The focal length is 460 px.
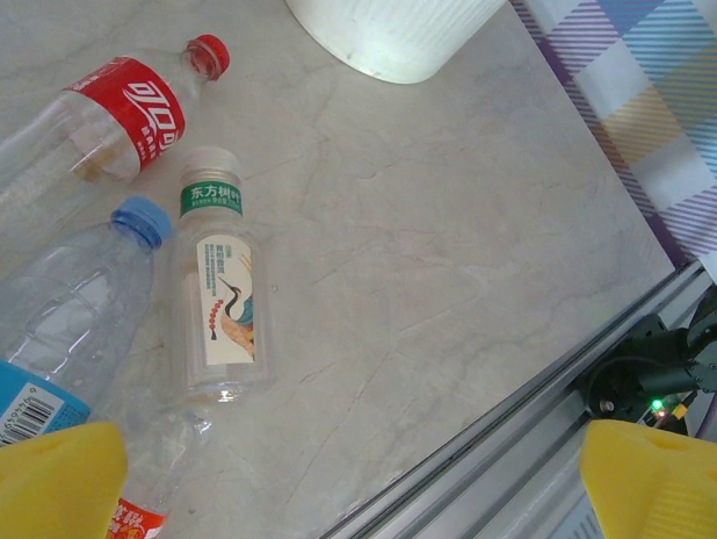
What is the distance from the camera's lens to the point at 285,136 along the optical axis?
1.299 feet

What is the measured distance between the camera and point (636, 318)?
1.836 ft

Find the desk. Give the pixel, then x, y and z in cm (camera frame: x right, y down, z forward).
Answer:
(448, 282), at (8.3, 1.2, 42.5)

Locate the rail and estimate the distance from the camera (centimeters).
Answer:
(495, 457), 37.4 centimeters

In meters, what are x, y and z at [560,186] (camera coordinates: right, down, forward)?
(0.260, -0.107, 0.590)

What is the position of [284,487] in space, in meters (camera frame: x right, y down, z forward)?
(-0.047, 0.138, 0.285)

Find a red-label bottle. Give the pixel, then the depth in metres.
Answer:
(130, 108), 0.266 metres

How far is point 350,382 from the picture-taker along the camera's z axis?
0.335m

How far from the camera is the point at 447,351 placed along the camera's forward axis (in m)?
0.392

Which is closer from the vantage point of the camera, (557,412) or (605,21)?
(557,412)

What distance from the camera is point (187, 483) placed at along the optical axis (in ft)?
0.850

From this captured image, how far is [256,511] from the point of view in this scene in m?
0.271

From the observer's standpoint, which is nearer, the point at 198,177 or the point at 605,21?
the point at 198,177

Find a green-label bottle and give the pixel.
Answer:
[222,308]

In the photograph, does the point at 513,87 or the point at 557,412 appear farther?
the point at 513,87

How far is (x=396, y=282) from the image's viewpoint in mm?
393

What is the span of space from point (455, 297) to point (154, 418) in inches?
10.63

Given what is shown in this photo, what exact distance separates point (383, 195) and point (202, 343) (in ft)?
0.786

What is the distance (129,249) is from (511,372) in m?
0.334

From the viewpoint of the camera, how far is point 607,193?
25.47 inches

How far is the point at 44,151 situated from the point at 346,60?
311mm
